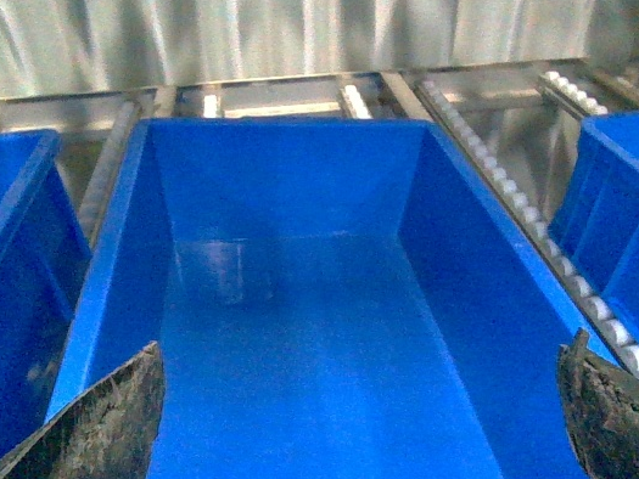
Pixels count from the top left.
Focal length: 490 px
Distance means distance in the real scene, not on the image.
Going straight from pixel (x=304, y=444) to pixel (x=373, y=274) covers 0.259 m.
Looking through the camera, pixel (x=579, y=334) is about 0.095 m away.
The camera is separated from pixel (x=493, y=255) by 0.434 m.
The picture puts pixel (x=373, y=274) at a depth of 0.633 m.
